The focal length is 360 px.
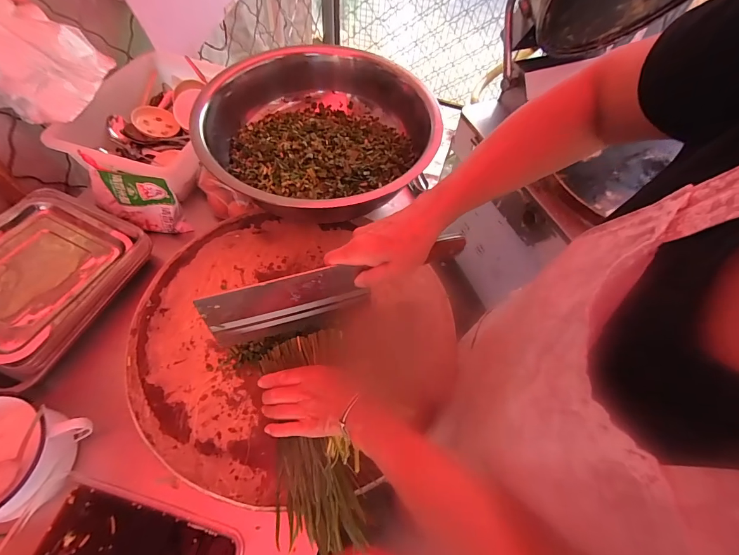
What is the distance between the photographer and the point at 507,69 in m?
1.078

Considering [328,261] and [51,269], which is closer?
[328,261]

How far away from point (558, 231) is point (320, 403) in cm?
80.3

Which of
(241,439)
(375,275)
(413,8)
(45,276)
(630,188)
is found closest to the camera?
(375,275)

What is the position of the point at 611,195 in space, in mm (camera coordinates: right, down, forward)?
(651, -221, 968)

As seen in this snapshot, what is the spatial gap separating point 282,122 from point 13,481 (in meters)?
0.673

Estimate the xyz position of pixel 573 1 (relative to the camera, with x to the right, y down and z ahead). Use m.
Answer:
(0.478, -0.646, 0.842)

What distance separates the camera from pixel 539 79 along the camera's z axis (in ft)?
3.576

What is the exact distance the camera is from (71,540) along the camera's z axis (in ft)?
1.461

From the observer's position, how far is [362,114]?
0.761 metres

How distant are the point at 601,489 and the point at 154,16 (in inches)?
56.88

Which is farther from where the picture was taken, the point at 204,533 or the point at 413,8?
the point at 413,8

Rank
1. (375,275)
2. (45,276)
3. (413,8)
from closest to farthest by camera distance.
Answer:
(375,275) < (45,276) < (413,8)

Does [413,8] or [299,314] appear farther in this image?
[413,8]

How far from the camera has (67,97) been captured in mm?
705

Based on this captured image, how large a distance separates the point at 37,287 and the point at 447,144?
880 millimetres

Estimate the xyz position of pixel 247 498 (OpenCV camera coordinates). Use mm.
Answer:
(-146, 265, 430)

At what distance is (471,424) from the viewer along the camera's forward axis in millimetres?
421

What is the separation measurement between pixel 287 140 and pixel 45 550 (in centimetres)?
65.8

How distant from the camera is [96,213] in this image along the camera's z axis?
62.5cm

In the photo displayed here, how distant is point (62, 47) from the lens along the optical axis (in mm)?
629

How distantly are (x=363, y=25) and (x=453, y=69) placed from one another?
0.452 m

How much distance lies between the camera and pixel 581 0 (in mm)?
841
